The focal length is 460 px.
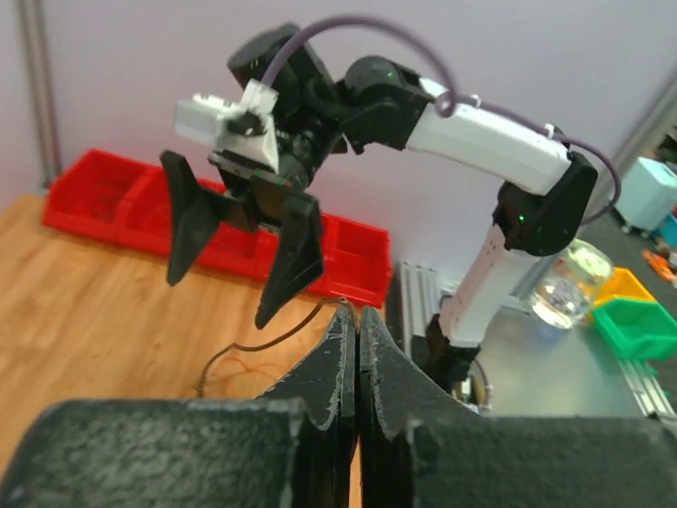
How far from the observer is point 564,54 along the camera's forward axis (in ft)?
2.36

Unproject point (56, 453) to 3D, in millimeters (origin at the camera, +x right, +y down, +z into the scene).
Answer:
(-20, 14, 33)

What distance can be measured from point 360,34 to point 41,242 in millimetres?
631

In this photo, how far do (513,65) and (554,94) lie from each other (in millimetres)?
94

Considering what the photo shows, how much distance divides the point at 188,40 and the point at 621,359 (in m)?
1.07

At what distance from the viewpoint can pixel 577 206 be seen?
0.49 meters

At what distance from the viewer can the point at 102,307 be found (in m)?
0.73

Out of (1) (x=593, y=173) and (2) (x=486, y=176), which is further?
(2) (x=486, y=176)

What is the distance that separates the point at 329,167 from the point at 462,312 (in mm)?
399

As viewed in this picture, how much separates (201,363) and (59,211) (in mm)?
375

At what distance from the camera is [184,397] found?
656 millimetres

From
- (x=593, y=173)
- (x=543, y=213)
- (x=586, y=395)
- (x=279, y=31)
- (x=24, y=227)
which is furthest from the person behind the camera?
(x=586, y=395)

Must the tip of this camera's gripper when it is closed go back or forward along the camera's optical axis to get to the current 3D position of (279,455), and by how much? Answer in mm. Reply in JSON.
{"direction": "back", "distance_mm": 117}

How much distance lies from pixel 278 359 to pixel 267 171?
1.480ft

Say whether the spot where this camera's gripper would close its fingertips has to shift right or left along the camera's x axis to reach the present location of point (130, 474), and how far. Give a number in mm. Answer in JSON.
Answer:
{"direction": "left", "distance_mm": 20}

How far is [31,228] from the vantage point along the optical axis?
0.81 m

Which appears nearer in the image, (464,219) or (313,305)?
(313,305)

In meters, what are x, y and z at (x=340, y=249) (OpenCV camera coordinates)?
(0.005, -0.010, 0.985)

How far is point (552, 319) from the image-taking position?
992 millimetres

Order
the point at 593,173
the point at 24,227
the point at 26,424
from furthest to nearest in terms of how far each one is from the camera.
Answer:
1. the point at 24,227
2. the point at 26,424
3. the point at 593,173

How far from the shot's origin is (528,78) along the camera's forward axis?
749mm

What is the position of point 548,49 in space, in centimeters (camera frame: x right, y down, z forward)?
(33.8, -32.9, 71.7)

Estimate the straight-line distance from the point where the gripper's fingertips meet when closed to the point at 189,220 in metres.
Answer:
0.29

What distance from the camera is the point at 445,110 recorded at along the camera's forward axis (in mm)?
416

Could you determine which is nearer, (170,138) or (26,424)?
(26,424)

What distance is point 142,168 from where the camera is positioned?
89.9 cm

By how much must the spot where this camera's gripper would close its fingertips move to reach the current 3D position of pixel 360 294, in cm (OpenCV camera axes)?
(3.5, 5.7, 70.4)
